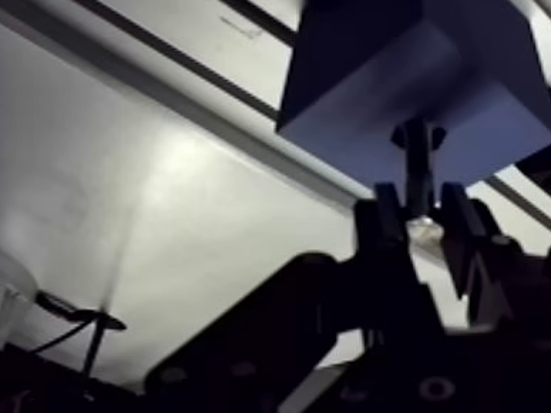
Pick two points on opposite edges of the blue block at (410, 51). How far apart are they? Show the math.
Real size ~ 10.0 cm
Opposite edges: (291, 59), (534, 43)
Size in the image = sqrt((534 - 291)**2 + (59 - 43)**2) = 244 px
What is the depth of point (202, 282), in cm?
45.8
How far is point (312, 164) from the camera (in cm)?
33.1
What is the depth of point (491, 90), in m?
0.172
